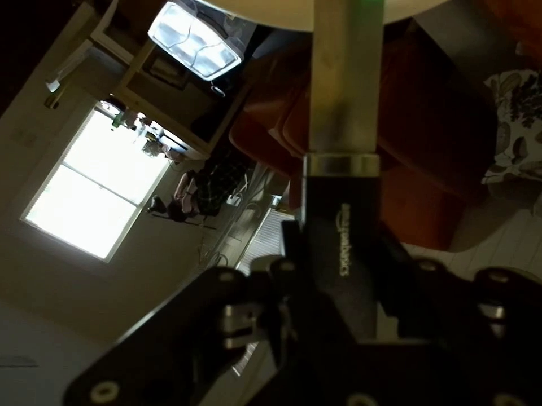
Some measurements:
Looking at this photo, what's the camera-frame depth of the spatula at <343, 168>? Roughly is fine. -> 15 centimeters
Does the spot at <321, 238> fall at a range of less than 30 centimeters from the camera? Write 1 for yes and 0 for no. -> 1
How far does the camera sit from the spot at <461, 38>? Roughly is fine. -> 125 centimeters
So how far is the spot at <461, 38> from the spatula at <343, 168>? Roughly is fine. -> 131 centimeters
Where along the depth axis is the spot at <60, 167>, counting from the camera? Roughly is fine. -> 361 centimeters
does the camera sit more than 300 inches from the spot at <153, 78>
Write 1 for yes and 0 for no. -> 0
